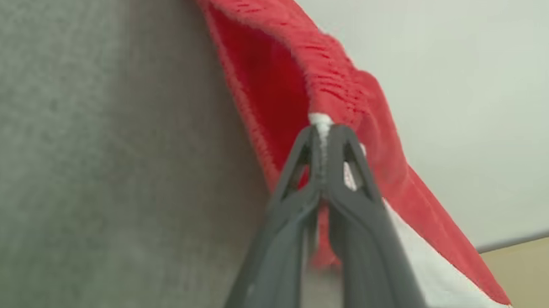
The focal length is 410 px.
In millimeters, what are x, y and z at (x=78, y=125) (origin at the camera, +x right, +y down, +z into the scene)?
(-59, -9, 129)

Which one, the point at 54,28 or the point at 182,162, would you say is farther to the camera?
the point at 182,162

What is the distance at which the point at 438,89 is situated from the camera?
63.6 cm

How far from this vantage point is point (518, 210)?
93.9 cm

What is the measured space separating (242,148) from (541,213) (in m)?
1.020

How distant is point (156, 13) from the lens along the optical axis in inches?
7.33

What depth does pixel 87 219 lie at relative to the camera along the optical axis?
122mm

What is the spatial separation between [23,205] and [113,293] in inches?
1.39

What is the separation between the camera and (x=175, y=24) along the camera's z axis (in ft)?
0.646

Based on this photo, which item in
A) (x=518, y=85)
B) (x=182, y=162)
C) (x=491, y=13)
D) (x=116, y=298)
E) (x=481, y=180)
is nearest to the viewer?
(x=116, y=298)

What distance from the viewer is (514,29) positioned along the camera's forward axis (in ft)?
1.781

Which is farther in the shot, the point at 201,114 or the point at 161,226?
the point at 201,114

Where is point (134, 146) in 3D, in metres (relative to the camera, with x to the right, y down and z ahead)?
(-0.048, -0.003, 0.147)

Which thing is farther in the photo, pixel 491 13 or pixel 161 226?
pixel 491 13

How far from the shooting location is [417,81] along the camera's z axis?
24.59 inches

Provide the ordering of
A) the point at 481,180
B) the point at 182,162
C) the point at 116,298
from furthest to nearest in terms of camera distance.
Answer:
the point at 481,180 → the point at 182,162 → the point at 116,298

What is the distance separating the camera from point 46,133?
11.9cm

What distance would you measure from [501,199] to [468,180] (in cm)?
14.0

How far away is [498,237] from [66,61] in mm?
1169

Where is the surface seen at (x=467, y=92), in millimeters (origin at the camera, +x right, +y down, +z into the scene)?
(322, -102, 640)

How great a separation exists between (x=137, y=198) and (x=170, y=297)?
0.034 meters

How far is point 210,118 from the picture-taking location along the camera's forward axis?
7.70 inches
